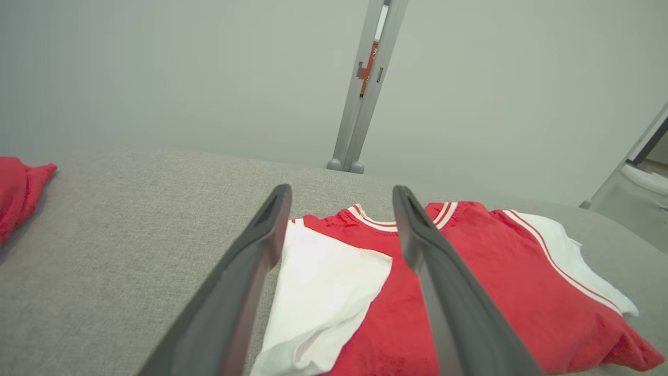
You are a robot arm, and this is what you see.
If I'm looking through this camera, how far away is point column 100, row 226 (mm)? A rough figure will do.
219mm
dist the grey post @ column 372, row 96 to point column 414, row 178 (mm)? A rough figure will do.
297mm
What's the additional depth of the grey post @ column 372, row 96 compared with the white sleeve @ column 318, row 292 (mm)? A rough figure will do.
457mm
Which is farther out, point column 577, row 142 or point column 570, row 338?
Point column 577, row 142
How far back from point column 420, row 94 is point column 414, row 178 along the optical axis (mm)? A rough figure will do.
137mm
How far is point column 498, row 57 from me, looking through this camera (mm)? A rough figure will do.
628mm
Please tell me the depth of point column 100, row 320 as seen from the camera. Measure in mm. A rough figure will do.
158mm
